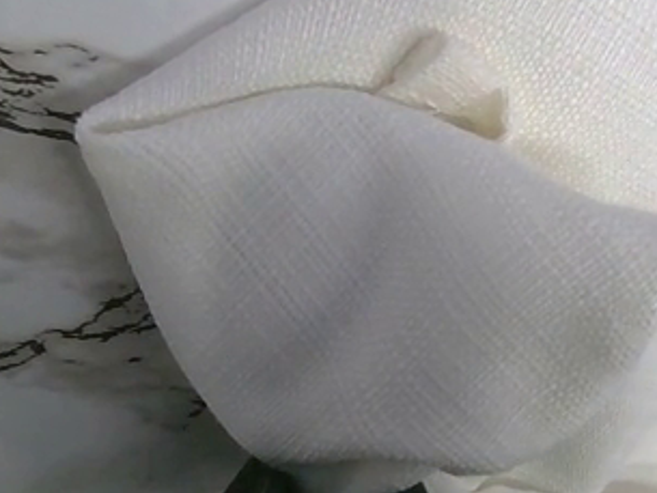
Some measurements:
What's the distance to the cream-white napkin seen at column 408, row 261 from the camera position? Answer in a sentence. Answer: In camera coordinates, the cream-white napkin seen at column 408, row 261 has a depth of 12.0 cm.
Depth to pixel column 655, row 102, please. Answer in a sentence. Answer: In this image, the depth of pixel column 655, row 102 is roughly 14.9 cm.
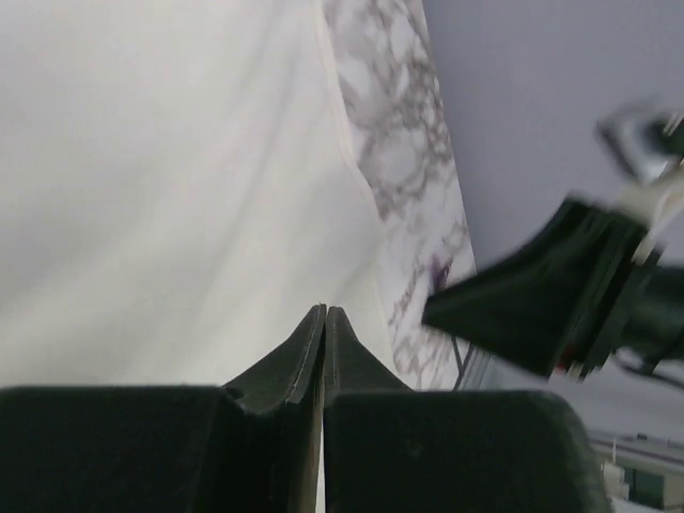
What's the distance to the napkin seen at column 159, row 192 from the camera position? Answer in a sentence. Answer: In camera coordinates, the napkin seen at column 159, row 192 has a depth of 20.8 cm.
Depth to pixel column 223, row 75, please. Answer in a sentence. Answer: In this image, the depth of pixel column 223, row 75 is roughly 23.7 cm.
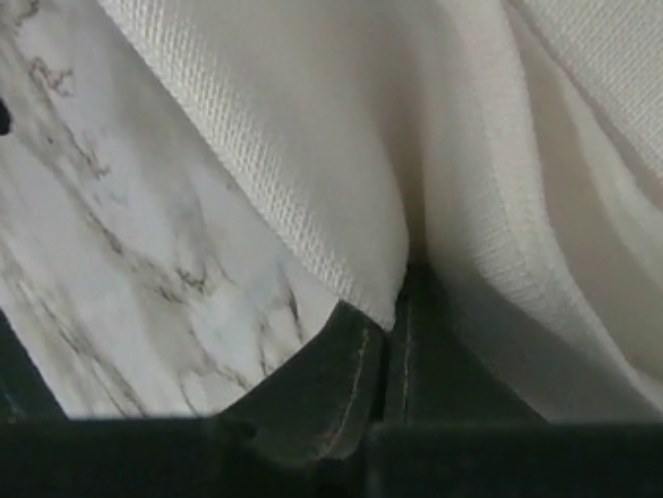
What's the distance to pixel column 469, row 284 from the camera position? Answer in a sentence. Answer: In camera coordinates, pixel column 469, row 284 has a depth of 12.9 cm.
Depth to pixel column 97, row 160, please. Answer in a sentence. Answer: In this image, the depth of pixel column 97, row 160 is roughly 25.7 cm.
